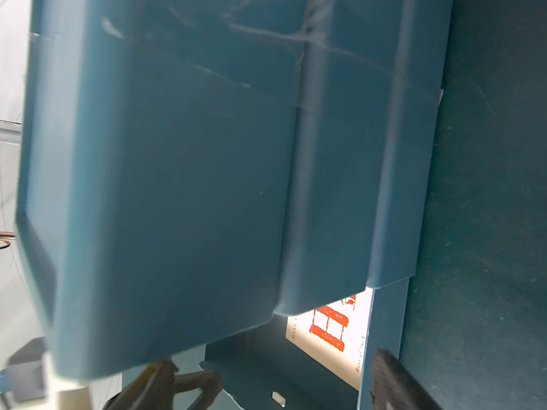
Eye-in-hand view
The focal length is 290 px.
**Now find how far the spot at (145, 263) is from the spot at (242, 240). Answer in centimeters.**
roughly 3.5 cm

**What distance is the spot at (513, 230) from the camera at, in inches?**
roughly 7.6 in

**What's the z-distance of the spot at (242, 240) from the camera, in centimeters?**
roughly 10.4 cm

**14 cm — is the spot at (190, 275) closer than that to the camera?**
yes

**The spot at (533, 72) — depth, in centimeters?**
roughly 19.0 cm

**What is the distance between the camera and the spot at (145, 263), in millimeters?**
roughly 79 mm

